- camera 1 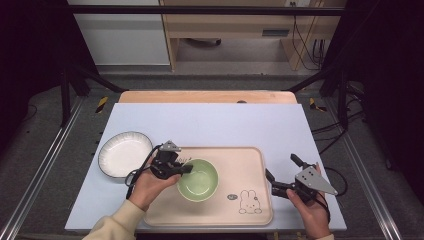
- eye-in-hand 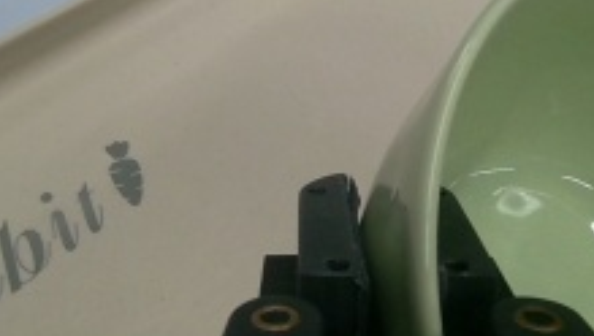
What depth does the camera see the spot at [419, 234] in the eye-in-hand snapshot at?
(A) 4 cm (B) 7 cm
B
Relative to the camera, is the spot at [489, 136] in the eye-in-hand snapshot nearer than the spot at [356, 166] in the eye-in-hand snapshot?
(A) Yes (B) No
A
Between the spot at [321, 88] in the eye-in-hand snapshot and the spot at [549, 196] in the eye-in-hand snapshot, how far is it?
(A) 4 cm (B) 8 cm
B
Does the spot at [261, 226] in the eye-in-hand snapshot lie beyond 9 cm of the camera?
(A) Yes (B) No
A
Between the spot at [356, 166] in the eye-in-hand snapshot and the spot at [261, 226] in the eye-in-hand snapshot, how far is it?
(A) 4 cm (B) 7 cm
A
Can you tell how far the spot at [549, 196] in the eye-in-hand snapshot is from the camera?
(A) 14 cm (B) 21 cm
A
